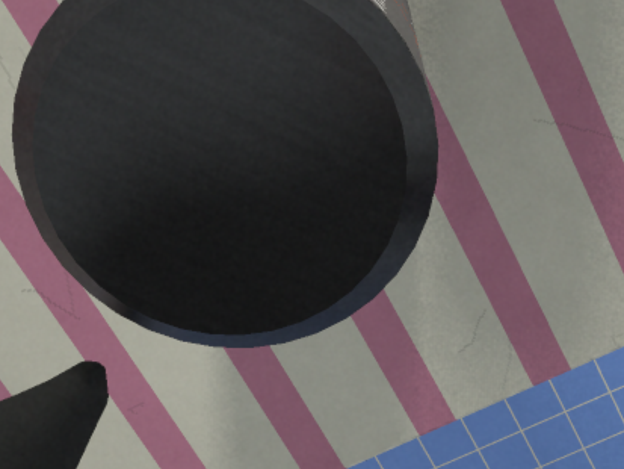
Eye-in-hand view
The can @ (231, 133) lies at roughly 10.5 cm from the camera.
Of the pair point (487, 315) and point (488, 456), the one farther out is point (488, 456).
Point (127, 380) and point (21, 318) are 3.6 cm apart.
